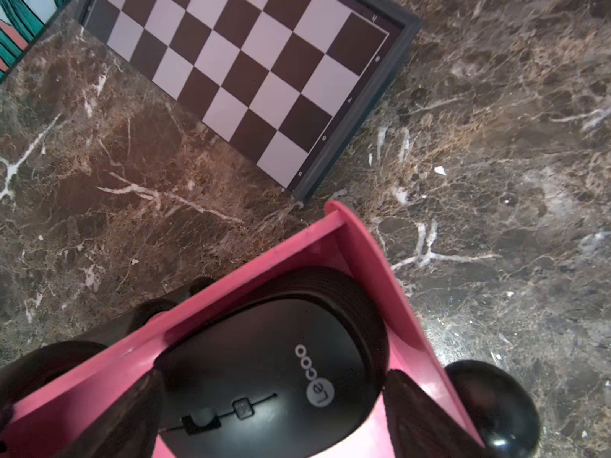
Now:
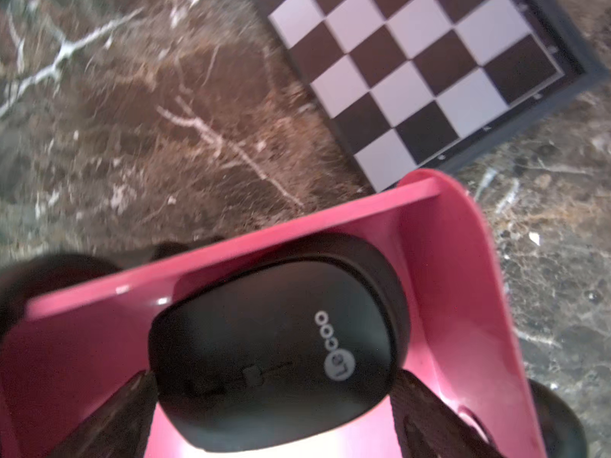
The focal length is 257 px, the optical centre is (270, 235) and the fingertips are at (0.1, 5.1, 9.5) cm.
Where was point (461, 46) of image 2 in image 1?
[306, 44]
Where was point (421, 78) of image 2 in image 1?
[284, 81]
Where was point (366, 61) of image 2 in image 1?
[238, 85]
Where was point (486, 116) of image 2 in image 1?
[346, 90]
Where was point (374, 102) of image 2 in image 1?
[257, 115]
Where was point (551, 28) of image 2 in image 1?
[365, 2]
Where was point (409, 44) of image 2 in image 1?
[265, 59]
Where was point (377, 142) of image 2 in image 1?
[270, 147]
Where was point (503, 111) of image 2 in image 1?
[357, 81]
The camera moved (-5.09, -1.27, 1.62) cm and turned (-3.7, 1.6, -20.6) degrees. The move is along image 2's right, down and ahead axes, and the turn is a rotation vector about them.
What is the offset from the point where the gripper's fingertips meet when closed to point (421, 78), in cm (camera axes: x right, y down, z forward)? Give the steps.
Same point in image 1: (284, 81)
Lens distortion: small
Without the rotation = (284, 81) rotated by (3.7, -1.6, 20.6) degrees = (336, 73)
Parallax in x = 336 - 421 = -85 px
Pixels from centre = 336 - 270 = 66 px
Depth = (focal length * move right - pixels from centre * move ahead) / parallax = (257 * (-5.09) - 66 * 1.62) / (-85) = (-1308.13 - 106.92) / (-85) = -1415.05 / (-85) = 16.6 cm
Right of the camera ~ 9.7 cm
Down from the camera ~ -9.4 cm
Offset = (right, down, depth) - fingertips = (9.7, -9.4, 16.6) - (0.1, 5.1, 9.5) = (9.6, -14.5, 7.1) cm
Between the fingers? no
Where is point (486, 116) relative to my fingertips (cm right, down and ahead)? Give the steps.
Same point in image 1: (346, 90)
Lens distortion: small
Without the rotation = (346, 90) rotated by (3.7, -1.6, 20.6) degrees = (391, 106)
Parallax in x = 391 - 486 = -95 px
Pixels from centre = 391 - 270 = 121 px
Depth = (focal length * move right - pixels from centre * move ahead) / parallax = (257 * (-5.09) - 121 * 1.62) / (-95) = (-1308.13 - 196.02) / (-95) = -1504.15 / (-95) = 15.8 cm
Right of the camera ~ 13.3 cm
Down from the camera ~ -6.9 cm
Offset = (right, down, depth) - fingertips = (13.3, -6.9, 15.8) - (0.1, 5.1, 9.5) = (13.2, -12.0, 6.3) cm
Between the fingers? no
